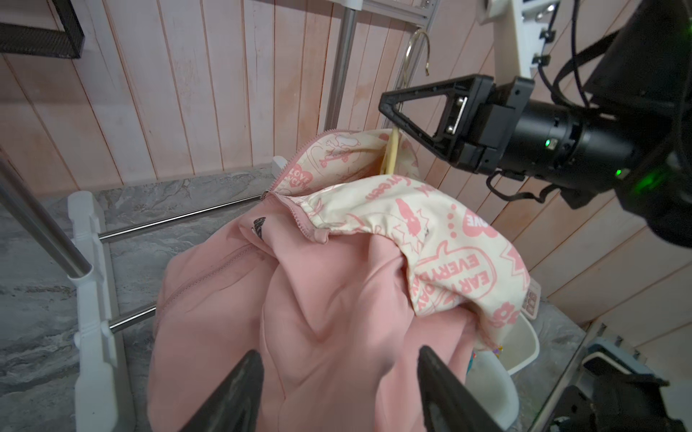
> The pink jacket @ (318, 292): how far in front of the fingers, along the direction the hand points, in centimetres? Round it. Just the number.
7
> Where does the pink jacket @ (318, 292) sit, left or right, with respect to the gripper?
left
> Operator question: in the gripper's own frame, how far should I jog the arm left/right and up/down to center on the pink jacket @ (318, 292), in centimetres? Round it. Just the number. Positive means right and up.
[-2, -4]
